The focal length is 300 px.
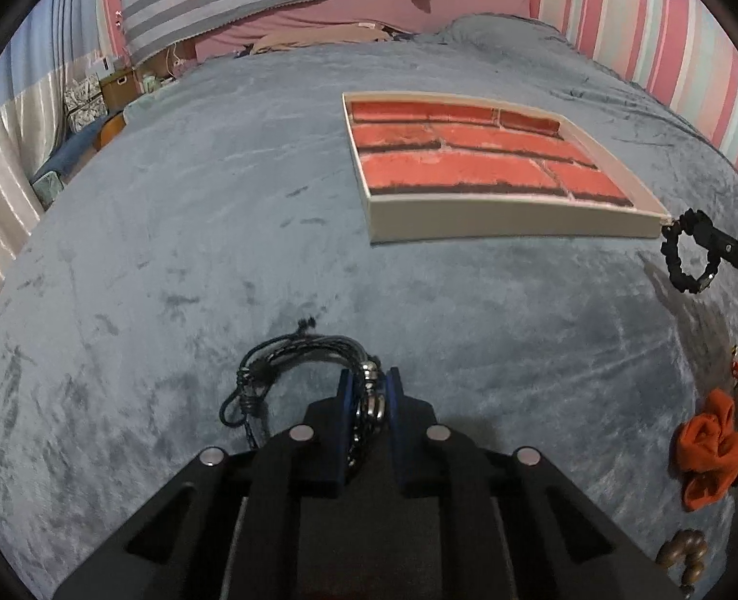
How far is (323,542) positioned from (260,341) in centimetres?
10.1

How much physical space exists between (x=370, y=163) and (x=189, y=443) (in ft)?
0.80

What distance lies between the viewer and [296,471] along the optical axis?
0.06 m

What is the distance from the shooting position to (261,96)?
42.1cm

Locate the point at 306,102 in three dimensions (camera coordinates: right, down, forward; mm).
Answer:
(-95, -300, 372)

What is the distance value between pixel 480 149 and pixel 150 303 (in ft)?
1.08

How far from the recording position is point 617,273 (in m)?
0.17

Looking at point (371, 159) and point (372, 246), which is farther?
point (371, 159)

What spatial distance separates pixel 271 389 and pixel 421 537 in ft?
0.31

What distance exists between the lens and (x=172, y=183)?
248 millimetres

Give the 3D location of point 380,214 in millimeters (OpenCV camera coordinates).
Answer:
(6, -48, 163)

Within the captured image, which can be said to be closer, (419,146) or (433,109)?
(419,146)

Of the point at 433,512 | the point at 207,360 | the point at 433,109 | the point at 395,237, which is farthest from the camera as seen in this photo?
the point at 433,109

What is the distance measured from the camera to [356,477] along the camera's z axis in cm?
10.6

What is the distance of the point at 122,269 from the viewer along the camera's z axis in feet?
0.58

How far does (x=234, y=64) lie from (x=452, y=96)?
970 mm

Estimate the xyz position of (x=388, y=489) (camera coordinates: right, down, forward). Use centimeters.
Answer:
(0.8, 7.7, 10.2)

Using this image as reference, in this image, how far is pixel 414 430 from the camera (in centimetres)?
7.9

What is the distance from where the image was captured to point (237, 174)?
0.805ft

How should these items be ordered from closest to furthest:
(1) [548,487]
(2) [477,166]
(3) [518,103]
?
1. (1) [548,487]
2. (2) [477,166]
3. (3) [518,103]

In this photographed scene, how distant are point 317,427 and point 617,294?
0.705 ft

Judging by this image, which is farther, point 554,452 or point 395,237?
point 395,237

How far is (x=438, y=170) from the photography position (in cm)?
23.8
